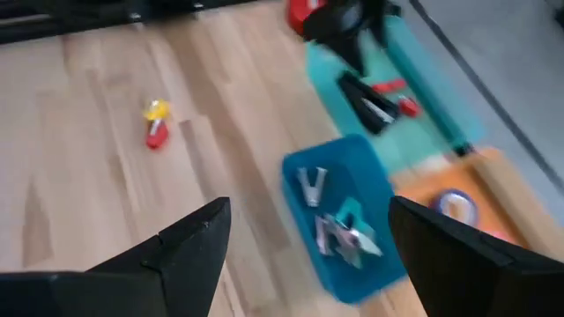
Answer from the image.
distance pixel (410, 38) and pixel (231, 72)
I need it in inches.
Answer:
About 12.5 in, straight-line.
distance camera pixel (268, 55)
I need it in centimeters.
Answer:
The camera is 51.4 cm from pixel (268, 55).
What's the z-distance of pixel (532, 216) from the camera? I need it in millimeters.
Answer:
400 mm.
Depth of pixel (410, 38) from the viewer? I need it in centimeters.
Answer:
It's 49.7 cm away.
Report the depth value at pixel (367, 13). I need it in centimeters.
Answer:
Roughly 37.4 cm.
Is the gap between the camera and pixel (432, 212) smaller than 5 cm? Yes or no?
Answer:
No
